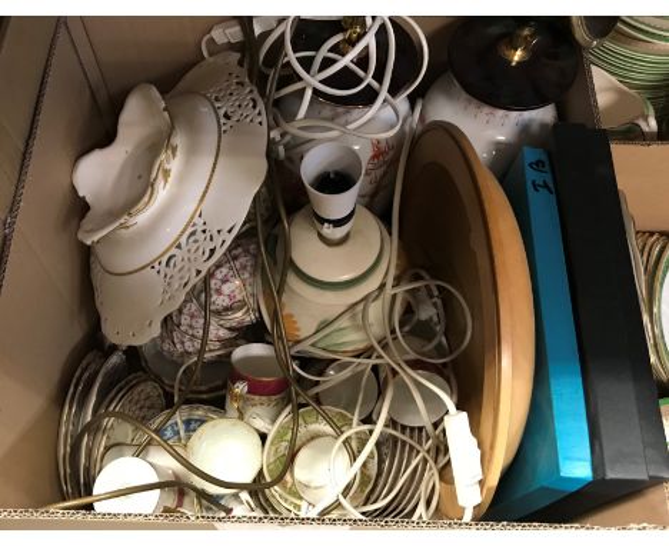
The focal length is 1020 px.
- I'm trying to figure out how much farther back the dark ceramic lid at (346, 76) is than the wooden bowl at (489, 285). Any idea?
a) 25.4cm b) 7.6cm c) 13.9cm
- c
- Which of the two, point (6, 172) or point (612, 87), is further from the camera?
a) point (612, 87) b) point (6, 172)
- a
- What's the range from the camera to the pierced white dish?
a) 97.5cm b) 210.6cm c) 143.3cm
- a
- I need to know: is the white ceramic plate at (67, 419) over 180cm from the camera?
a) No b) Yes
- a
- What's the distance to point (512, 425) from the camera position?
a) 91.3cm b) 20.7cm c) 43.5cm
- a
